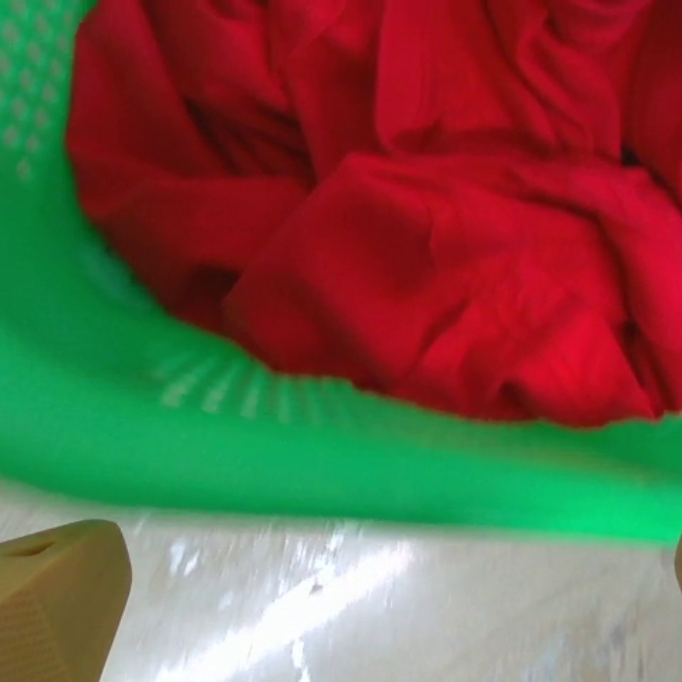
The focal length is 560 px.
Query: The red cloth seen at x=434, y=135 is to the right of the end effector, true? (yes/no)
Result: yes
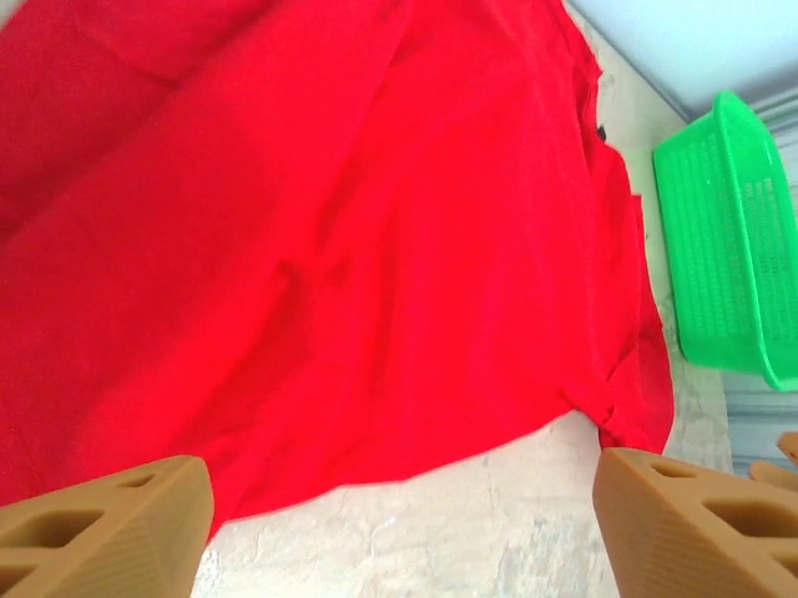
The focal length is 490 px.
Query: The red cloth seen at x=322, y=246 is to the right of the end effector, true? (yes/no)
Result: no
